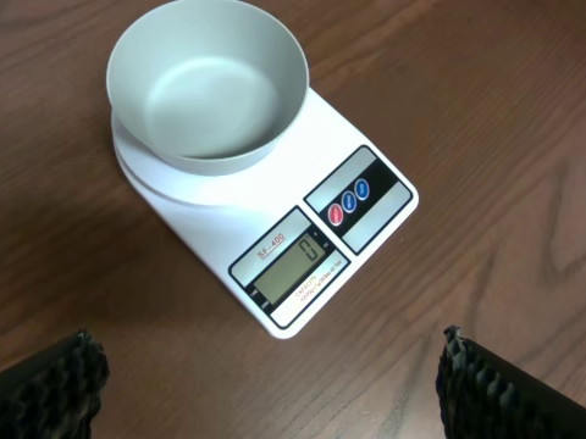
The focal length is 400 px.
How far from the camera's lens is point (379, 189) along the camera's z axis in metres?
0.297

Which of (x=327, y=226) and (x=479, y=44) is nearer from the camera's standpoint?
(x=327, y=226)

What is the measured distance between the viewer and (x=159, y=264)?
0.276m

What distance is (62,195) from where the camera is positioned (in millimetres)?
283

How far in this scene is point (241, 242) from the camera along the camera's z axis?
0.266 meters

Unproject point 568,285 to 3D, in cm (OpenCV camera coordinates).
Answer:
(20.9, 5.1, 30.9)

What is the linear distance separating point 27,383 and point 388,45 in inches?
14.88

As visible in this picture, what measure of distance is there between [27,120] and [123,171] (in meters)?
0.091

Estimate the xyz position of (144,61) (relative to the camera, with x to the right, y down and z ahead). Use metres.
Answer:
(-0.098, -0.104, 0.255)

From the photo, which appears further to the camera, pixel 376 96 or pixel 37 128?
pixel 376 96

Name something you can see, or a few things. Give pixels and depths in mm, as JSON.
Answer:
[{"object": "pale bowl", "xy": [209, 88], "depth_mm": 279}, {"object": "white scale", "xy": [352, 250], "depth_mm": 281}]

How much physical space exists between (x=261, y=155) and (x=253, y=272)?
3.04 inches

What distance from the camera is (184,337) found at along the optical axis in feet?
0.859

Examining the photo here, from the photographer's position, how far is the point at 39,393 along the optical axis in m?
0.070

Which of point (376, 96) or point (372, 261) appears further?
point (376, 96)

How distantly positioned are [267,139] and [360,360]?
0.532 ft

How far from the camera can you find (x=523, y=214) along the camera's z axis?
32.5 cm

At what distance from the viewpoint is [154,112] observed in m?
0.266
